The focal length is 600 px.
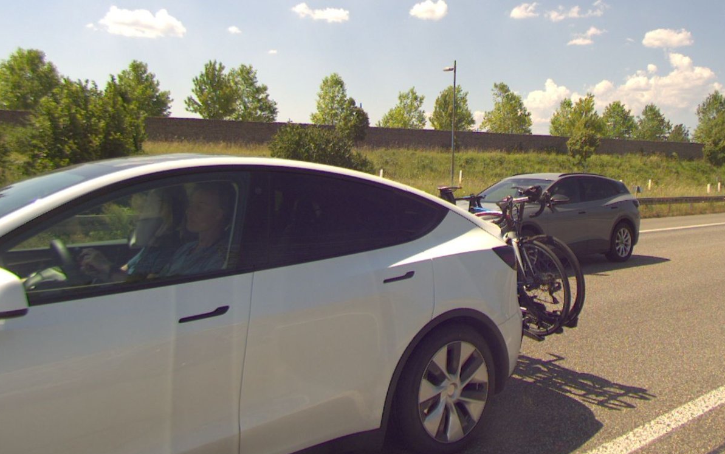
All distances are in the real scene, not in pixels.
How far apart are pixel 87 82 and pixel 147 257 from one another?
16.3m

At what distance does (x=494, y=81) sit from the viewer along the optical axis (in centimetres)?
6275

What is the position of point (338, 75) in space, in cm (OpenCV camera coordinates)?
(-278, -1746, 7152)

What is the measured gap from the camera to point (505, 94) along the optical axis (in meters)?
62.2

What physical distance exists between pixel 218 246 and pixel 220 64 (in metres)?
43.9

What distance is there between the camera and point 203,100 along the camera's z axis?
43956 mm

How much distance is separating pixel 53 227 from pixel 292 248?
1.63 m

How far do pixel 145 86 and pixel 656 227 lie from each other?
56460 millimetres

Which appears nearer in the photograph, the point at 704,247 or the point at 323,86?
the point at 704,247

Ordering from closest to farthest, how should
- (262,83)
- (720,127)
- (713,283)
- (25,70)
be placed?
(713,283), (25,70), (720,127), (262,83)

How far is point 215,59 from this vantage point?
45.1 meters

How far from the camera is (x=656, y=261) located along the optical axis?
34.3 ft

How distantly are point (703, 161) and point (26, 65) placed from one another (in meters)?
66.9

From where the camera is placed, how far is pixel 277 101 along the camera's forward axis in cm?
6902

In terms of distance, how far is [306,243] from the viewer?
463 centimetres

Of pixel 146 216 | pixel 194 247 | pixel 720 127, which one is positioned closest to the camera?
pixel 146 216

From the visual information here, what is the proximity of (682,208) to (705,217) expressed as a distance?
2784 millimetres

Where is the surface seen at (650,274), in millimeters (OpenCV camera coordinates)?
(4486, 720, 9083)

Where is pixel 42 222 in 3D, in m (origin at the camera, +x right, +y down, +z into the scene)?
(-1.78, -0.04, 3.60)

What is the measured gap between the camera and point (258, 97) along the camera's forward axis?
220 feet

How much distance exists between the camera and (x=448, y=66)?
29.7m

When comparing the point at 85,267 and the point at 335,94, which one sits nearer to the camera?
the point at 85,267

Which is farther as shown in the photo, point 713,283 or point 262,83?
point 262,83
